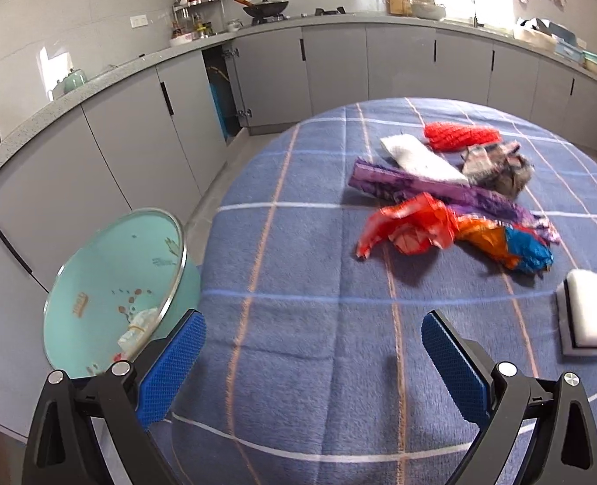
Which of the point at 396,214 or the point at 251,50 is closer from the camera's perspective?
the point at 396,214

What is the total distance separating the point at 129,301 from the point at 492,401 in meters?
0.44

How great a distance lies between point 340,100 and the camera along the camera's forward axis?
154.8 cm

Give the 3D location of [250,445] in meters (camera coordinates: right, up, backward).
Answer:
(-0.026, -0.104, -0.108)

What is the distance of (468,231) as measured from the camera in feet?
0.56

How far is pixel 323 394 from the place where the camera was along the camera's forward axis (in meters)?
0.12

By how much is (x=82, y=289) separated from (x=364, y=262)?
0.36 meters

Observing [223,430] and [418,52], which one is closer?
[223,430]

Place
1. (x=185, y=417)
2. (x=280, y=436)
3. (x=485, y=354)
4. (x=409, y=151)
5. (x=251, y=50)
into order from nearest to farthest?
(x=485, y=354)
(x=280, y=436)
(x=185, y=417)
(x=409, y=151)
(x=251, y=50)

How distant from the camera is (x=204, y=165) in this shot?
1216mm

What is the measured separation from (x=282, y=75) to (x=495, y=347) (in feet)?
5.75

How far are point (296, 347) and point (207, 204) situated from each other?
4.096ft

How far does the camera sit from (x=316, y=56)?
1.34 m

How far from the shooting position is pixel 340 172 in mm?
257

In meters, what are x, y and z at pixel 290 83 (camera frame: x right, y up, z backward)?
(-0.064, 1.001, -1.499)

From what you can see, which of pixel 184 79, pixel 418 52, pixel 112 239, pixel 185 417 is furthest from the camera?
pixel 418 52

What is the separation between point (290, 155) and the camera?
0.941 ft

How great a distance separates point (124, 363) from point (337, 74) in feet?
5.73

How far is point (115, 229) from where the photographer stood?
0.983ft

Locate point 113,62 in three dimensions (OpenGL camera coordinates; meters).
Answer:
(-1.053, 0.987, -0.982)

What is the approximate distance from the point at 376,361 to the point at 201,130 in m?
1.29

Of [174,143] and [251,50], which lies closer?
[174,143]

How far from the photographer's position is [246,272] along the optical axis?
0.18 m
